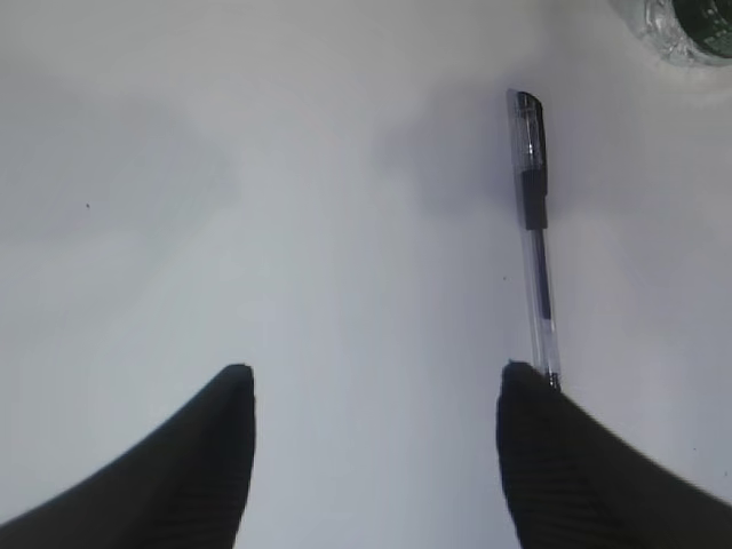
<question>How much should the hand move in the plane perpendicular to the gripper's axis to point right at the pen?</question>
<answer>78 mm right, 26 mm up</answer>
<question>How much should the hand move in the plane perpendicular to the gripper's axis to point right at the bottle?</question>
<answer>144 mm right, 76 mm up</answer>
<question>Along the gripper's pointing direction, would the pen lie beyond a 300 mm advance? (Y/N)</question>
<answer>N</answer>
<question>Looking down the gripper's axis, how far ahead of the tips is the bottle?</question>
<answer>178 mm</answer>
